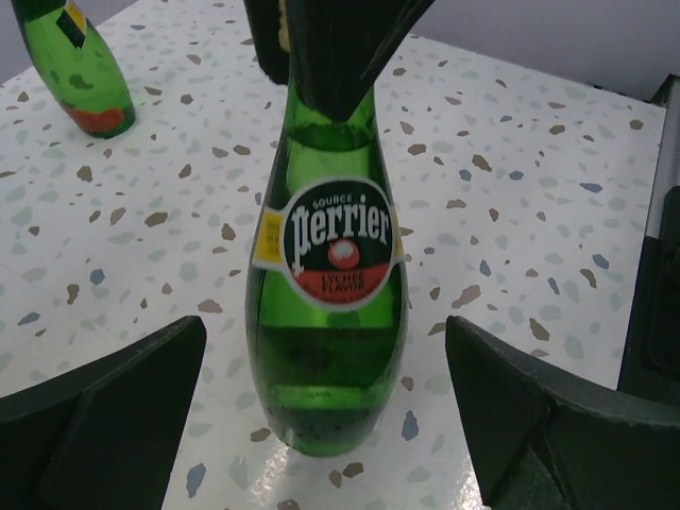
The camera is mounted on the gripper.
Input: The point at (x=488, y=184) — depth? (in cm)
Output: It's 40.9 centimeters away.
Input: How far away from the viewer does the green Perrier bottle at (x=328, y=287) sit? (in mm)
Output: It's 132 millimeters away.
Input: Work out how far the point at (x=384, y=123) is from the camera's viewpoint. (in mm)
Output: 455 millimeters or so.
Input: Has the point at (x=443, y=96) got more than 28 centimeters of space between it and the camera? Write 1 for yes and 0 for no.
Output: 1
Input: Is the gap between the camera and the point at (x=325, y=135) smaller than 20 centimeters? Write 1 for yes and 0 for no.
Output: 1
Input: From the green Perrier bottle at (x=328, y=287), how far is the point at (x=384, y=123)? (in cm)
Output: 36.3 centimeters or so.
